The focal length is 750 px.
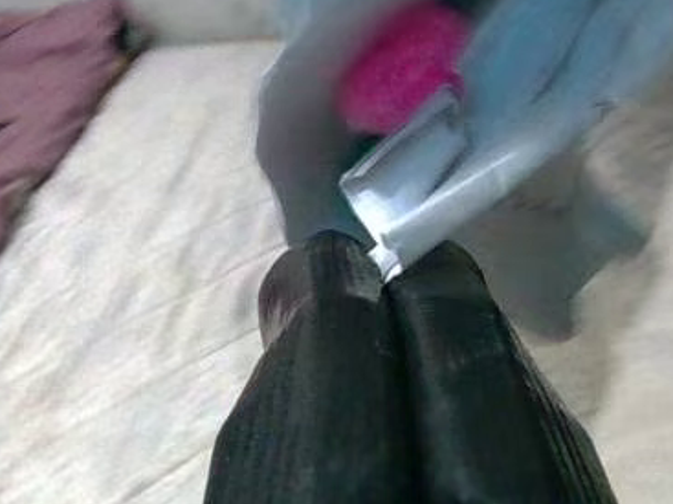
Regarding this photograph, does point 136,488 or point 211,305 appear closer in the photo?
point 136,488

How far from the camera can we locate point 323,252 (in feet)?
0.295

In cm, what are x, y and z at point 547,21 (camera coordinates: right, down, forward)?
(2.7, -2.9, 9.5)

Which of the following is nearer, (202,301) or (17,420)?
(17,420)

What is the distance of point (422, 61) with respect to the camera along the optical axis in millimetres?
96

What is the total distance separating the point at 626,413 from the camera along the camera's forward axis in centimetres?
46.4

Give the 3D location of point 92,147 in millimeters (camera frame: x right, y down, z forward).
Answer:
(-363, -154, 1098)

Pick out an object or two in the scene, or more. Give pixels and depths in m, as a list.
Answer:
- light blue packet [521, 21]: 0.096 m

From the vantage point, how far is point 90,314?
2.507 feet

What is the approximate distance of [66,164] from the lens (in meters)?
1.057

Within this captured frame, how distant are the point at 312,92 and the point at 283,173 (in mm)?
12

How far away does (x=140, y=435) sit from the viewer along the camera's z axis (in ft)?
2.040

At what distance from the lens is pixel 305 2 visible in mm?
89

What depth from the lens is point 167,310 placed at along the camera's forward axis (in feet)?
2.487

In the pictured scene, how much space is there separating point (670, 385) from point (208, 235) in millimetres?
548

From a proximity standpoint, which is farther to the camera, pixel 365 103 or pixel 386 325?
pixel 365 103

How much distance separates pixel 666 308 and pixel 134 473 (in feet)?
1.363

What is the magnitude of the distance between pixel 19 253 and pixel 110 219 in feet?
0.372
